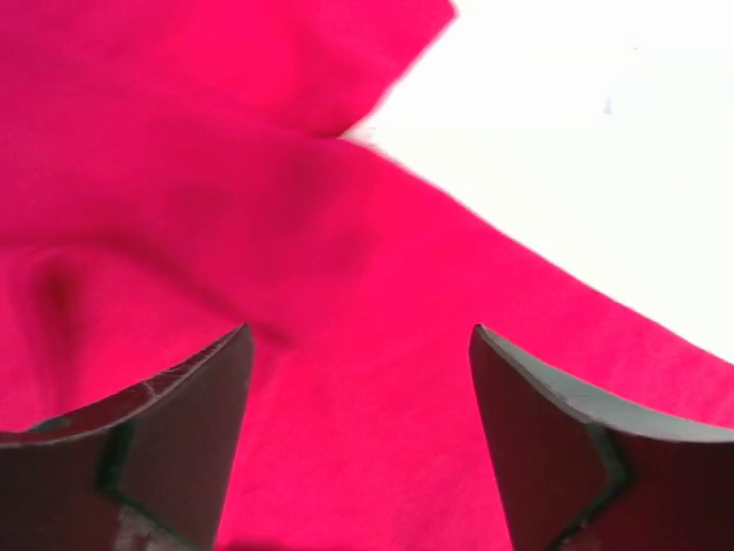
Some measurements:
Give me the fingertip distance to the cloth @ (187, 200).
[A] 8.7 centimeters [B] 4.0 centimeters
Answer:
[A]
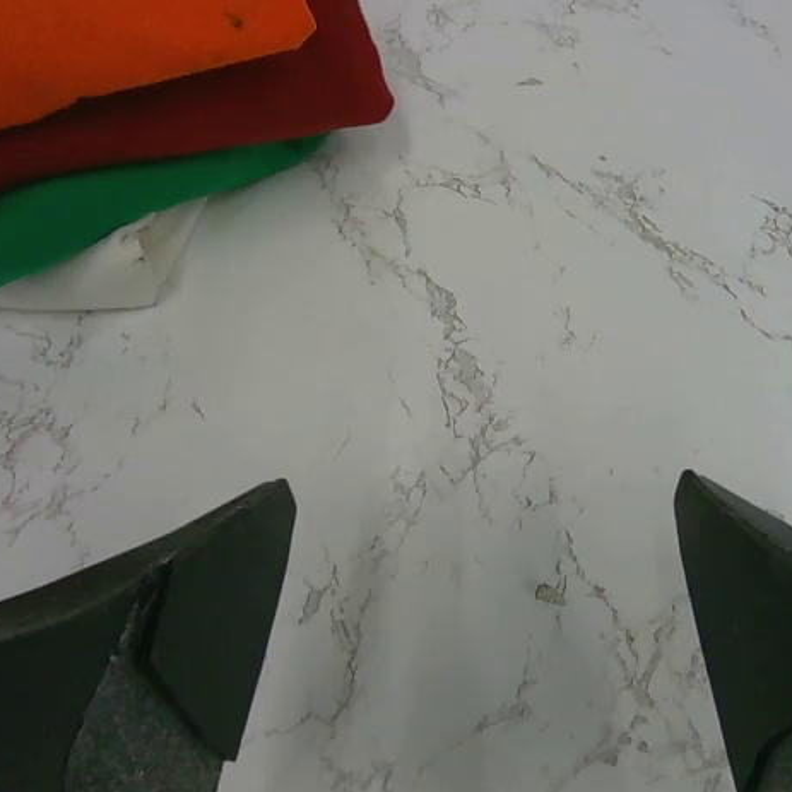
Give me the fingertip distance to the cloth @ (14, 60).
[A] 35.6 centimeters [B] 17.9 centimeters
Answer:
[B]
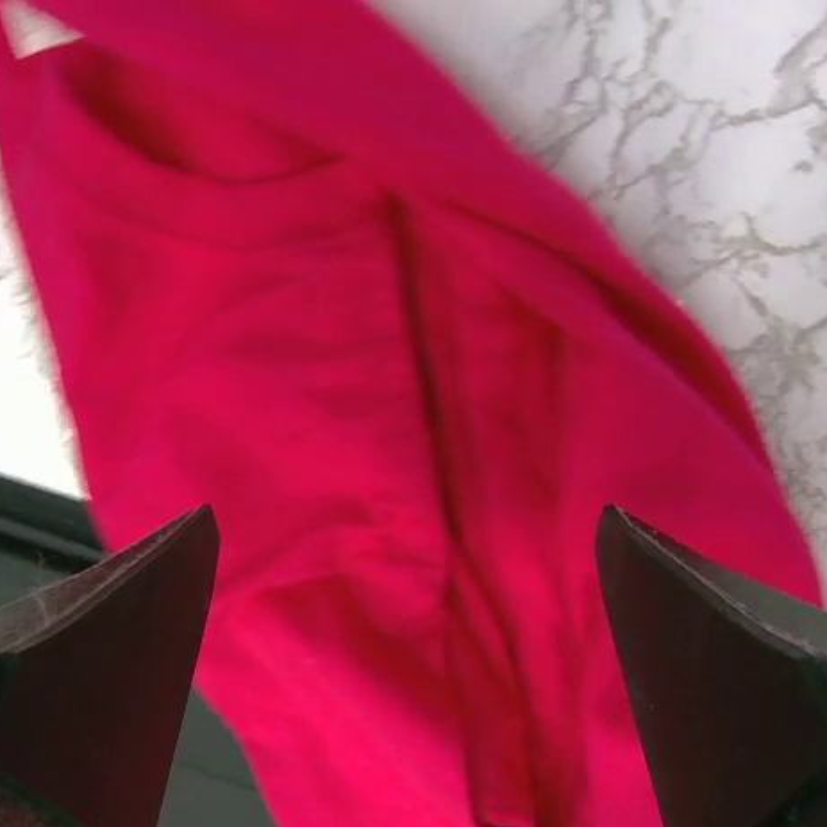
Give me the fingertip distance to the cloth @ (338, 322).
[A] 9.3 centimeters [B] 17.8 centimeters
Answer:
[A]
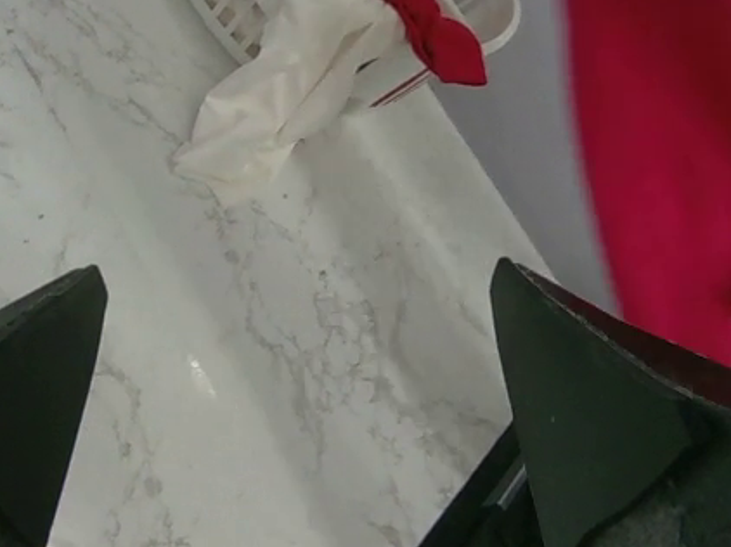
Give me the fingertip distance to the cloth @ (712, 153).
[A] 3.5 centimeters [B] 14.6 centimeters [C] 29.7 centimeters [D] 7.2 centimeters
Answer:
[C]
